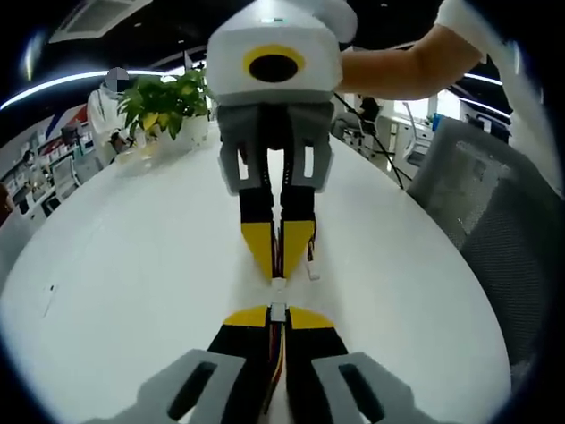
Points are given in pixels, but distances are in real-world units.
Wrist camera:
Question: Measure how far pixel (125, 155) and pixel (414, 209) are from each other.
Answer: 73.9 centimetres.

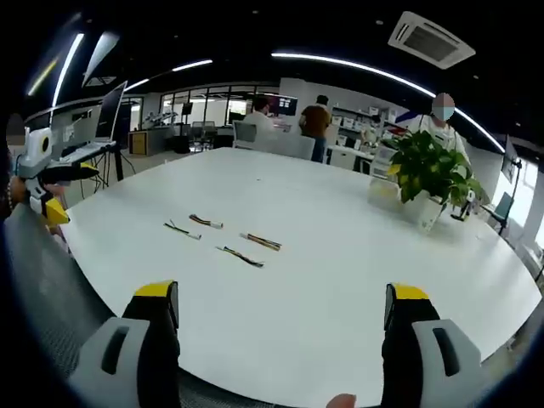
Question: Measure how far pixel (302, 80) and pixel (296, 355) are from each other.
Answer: 605.0 centimetres.

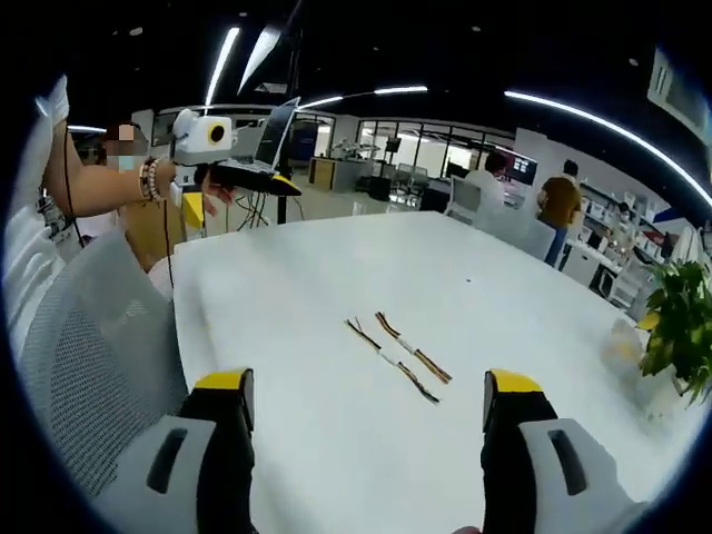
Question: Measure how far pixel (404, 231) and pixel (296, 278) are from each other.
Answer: 46.2 centimetres.

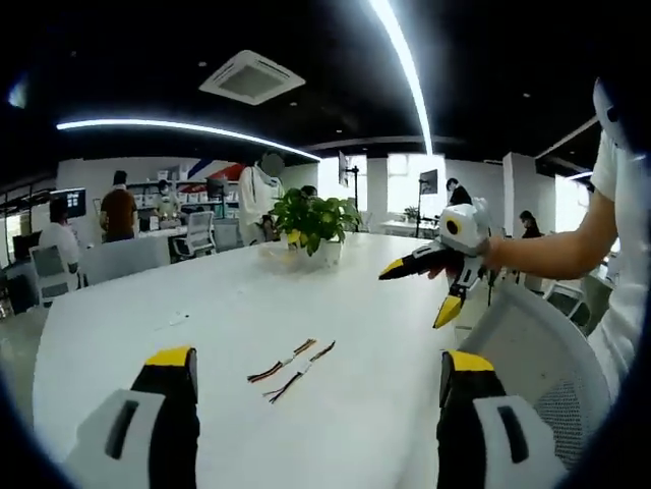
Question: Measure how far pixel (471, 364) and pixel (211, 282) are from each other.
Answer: 78.7 centimetres.

